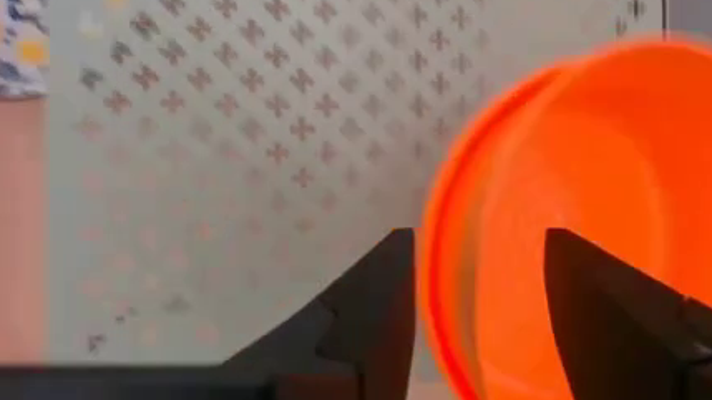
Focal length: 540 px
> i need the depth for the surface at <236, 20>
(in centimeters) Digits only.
17.8
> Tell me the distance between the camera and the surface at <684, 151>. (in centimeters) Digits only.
16.3
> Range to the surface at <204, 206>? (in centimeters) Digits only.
18.0
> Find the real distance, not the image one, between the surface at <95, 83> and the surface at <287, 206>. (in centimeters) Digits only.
7.0
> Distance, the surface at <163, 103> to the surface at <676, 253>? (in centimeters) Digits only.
17.8
